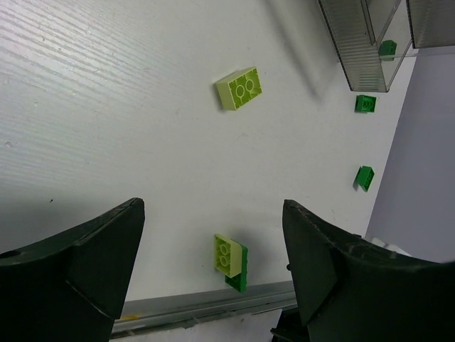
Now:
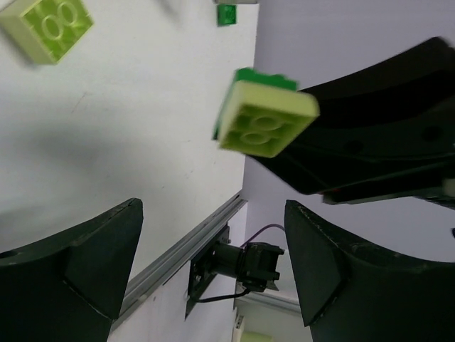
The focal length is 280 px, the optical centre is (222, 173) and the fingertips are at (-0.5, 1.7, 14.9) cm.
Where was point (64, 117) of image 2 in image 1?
[227, 144]
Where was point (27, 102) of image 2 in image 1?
[213, 129]
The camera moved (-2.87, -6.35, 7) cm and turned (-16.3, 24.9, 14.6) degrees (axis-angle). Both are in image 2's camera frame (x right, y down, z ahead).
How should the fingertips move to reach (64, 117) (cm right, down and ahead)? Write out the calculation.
Same point in image 1: (227, 144)
Lens distortion: small
Corrected for the turn = (227, 144) rotated by (16.3, -24.9, -14.6) degrees = (73, 68)
Parallax in y = 68 − 117 = -49 px
Pixels from centre = 68 − 173 = -105 px
Depth = (focal length × move down − pixels from centre × move ahead) ÷ parallax = (280 × (-6.35) − (-105) × 7) ÷ (-49) = (-1778 − (-735)) ÷ (-49) = -1043 ÷ (-49) = 21.3 cm
Right of the camera ≈ -12.2 cm
Down from the camera ≈ -4.3 cm
Offset = (right, down, depth) − fingertips = (-12.2, -4.3, 21.3) − (-0.5, 1.7, 14.9) = (-11.7, -6.0, 6.4) cm
Between the fingers? no
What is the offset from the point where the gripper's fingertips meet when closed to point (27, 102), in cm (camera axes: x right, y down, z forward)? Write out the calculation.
Same point in image 1: (213, 129)
Lens distortion: small
Corrected for the turn = (213, 129) rotated by (16.3, -24.9, -14.6) degrees = (47, 51)
Parallax in y = 51 − 102 = -51 px
Pixels from centre = 51 − 173 = -122 px
Depth = (focal length × move down − pixels from centre × move ahead) ÷ parallax = (280 × (-6.35) − (-122) × 7) ÷ (-51) = (-1778 − (-854)) ÷ (-51) = -924 ÷ (-51) = 18.1 cm
Right of the camera ≈ -12.7 cm
Down from the camera ≈ -4.7 cm
Offset = (right, down, depth) − fingertips = (-12.7, -4.7, 18.1) − (-0.5, 1.7, 14.9) = (-12.2, -6.4, 3.2) cm
Between the fingers? no
